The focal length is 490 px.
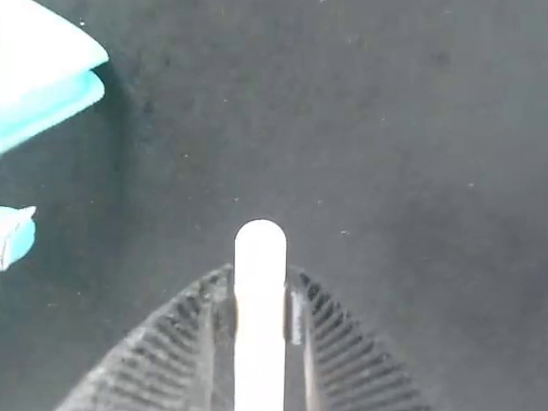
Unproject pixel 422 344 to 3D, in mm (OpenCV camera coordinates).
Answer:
(79, 74, 258)

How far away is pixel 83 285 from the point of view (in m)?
0.241

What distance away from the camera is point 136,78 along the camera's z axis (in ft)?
0.788

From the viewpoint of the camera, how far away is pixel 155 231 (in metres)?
0.244

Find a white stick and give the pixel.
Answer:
(260, 330)

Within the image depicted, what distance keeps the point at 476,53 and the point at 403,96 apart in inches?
1.76

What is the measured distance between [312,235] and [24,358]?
0.152m

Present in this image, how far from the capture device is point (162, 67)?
24.1 centimetres

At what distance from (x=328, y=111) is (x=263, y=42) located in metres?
0.047

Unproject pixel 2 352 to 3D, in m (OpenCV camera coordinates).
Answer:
(-0.130, 0.070, 0.238)

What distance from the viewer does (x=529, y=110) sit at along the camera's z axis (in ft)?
0.850

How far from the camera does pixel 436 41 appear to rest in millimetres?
252

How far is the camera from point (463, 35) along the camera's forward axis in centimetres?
25.3

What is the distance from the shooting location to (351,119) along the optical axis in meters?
0.250

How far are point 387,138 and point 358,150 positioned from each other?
0.017 metres
